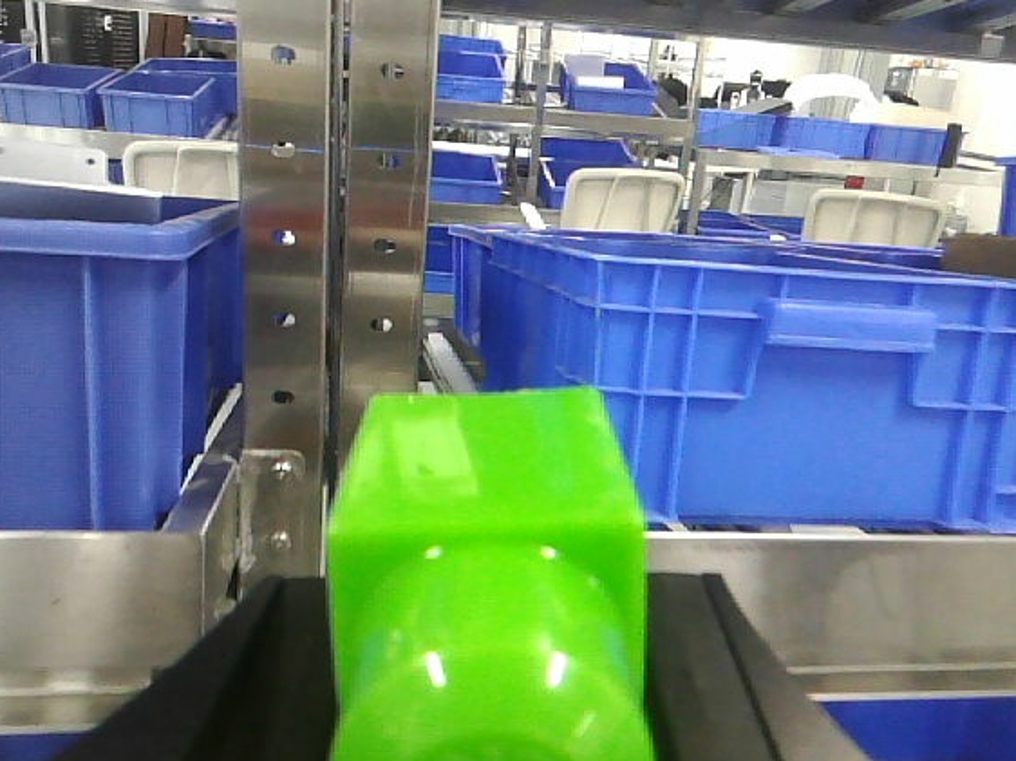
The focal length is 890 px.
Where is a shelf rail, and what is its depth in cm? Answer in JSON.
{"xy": [65, 602], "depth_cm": 44.6}
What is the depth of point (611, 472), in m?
0.09
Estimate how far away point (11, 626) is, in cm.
44.2
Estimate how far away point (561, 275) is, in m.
0.52
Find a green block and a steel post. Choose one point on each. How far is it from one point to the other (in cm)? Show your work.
Green block: at (483, 530), depth ≈ 8.3 cm
Steel post: at (384, 275), depth ≈ 54.4 cm
Difference across the image ≈ 9.8 cm
Depth difference = 54.4 − 8.3 = 46.1 cm
Straight-line distance = √(difference across the image² + depth difference²) = √(9.8² + 46.1²) = 47.1 cm
